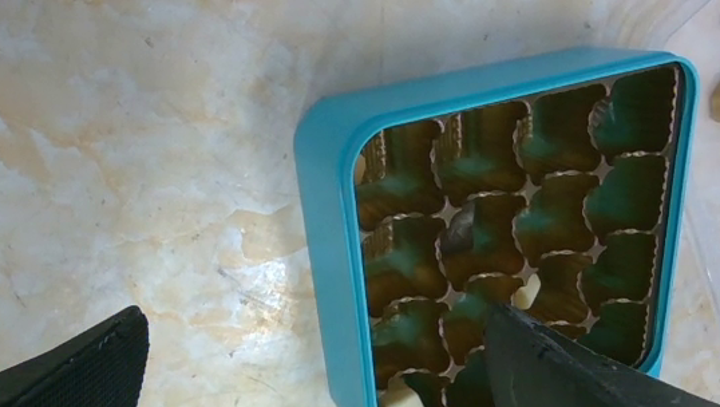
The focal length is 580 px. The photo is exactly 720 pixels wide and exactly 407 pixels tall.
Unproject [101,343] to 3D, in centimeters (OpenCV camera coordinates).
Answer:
(-5.2, 2.8, 11.1)

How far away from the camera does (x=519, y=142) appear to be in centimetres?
28.7

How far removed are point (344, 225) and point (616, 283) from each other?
18.2cm

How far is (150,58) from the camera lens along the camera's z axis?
0.234 metres

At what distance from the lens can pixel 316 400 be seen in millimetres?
321

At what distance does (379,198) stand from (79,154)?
13.1 cm

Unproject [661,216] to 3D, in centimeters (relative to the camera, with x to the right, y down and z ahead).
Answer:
(15.6, 0.7, 31.1)

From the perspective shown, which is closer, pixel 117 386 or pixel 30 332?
pixel 117 386

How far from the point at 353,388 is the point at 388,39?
0.166 m

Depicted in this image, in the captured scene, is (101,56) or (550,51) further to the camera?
(550,51)

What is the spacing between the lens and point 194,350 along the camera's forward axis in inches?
11.01

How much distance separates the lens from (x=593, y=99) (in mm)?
277

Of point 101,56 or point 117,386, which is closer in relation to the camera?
point 117,386

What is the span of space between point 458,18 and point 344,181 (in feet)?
0.378

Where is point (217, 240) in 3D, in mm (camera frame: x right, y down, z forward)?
(-68, 17, 268)

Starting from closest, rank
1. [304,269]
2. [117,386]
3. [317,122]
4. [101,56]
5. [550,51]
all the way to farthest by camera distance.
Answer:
[117,386], [101,56], [317,122], [304,269], [550,51]

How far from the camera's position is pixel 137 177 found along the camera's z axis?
0.803ft

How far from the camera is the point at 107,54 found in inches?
8.93

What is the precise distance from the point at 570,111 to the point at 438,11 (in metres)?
0.078

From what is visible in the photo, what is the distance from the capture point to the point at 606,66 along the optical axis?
0.270 metres

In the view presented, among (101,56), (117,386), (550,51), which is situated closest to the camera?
(117,386)

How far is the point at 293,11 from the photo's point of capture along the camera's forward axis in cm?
25.4

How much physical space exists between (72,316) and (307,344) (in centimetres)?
11.9
